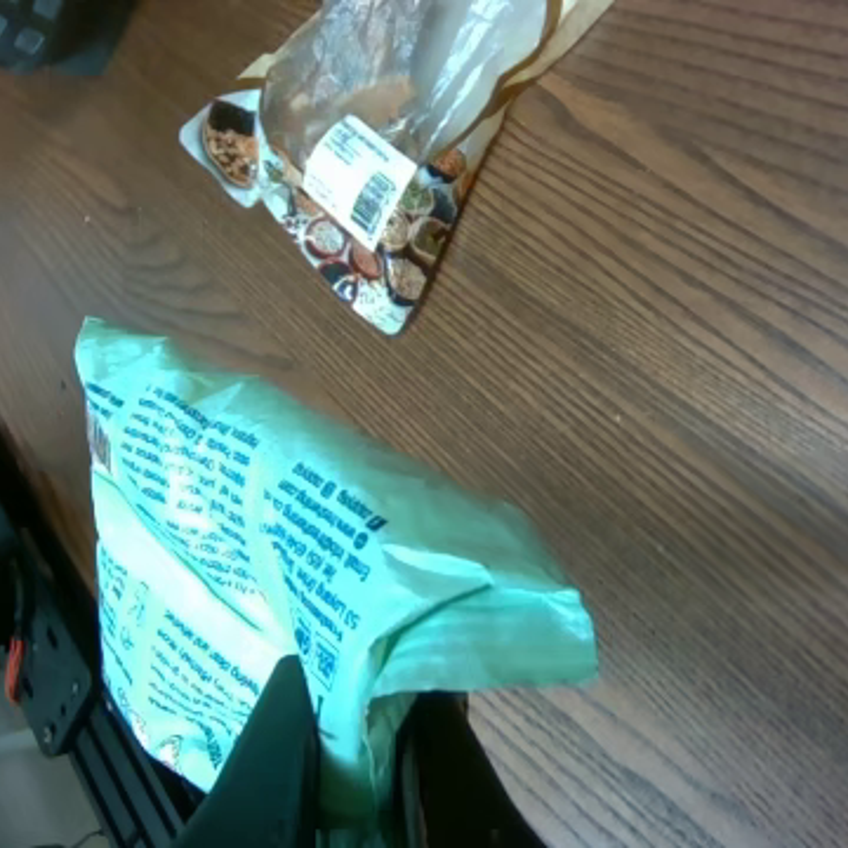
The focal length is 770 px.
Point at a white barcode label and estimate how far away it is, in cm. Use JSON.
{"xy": [356, 175], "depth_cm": 31.1}
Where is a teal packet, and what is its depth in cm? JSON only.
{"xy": [293, 542], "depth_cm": 9.2}
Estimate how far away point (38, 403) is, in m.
0.526
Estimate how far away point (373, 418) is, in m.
0.334
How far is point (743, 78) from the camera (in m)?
0.248
